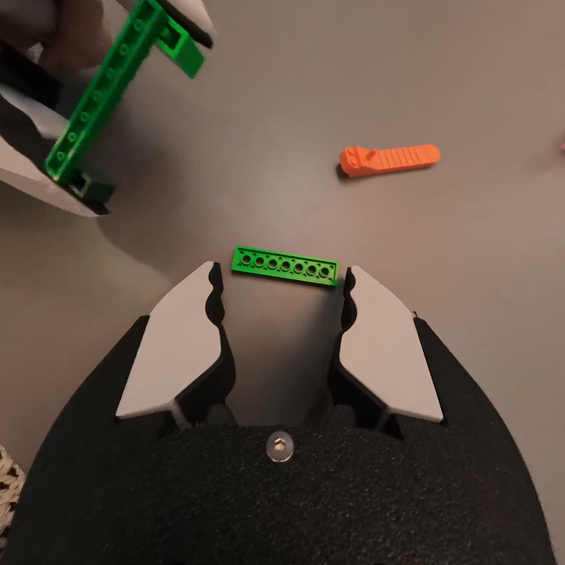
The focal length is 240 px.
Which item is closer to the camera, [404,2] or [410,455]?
[410,455]

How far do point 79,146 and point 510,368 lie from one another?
0.774 ft

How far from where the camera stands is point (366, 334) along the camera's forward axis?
0.082 m

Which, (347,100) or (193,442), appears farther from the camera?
(347,100)

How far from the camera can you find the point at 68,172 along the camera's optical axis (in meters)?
0.084

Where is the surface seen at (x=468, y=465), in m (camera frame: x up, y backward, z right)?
(-0.039, -0.050, 0.039)

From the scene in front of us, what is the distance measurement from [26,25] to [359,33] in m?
0.225

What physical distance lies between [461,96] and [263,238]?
0.202m

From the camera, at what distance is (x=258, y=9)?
201 mm

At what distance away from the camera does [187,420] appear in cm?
6.5

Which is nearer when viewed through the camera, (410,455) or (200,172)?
(410,455)

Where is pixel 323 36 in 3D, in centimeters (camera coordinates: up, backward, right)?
(20.5, -19.8, 3.4)

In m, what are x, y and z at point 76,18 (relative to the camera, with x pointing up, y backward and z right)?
(0.130, -0.117, -0.101)

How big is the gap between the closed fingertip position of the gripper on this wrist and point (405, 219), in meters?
0.093

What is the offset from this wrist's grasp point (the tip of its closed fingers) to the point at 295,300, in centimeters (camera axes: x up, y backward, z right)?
(-2.1, -0.2, 0.8)

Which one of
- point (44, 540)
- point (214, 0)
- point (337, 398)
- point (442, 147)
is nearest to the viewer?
point (44, 540)

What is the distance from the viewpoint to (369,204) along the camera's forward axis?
0.164m

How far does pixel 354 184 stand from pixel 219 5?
19.8 cm

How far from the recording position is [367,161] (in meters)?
0.159

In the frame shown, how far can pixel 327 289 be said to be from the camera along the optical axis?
14.8cm

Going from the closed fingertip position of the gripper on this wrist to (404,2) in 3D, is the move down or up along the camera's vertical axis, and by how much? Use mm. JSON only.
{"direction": "up", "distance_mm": 242}

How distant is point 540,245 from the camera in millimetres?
163

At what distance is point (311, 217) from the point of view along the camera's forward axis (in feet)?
0.523

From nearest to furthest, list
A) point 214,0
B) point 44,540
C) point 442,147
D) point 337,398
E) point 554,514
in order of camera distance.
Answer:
point 44,540 < point 337,398 < point 554,514 < point 442,147 < point 214,0

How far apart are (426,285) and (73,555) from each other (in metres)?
0.175

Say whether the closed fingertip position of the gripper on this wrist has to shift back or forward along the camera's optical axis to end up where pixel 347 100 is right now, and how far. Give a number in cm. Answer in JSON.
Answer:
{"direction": "forward", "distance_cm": 4.1}

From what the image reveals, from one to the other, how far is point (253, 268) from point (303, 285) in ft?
0.108
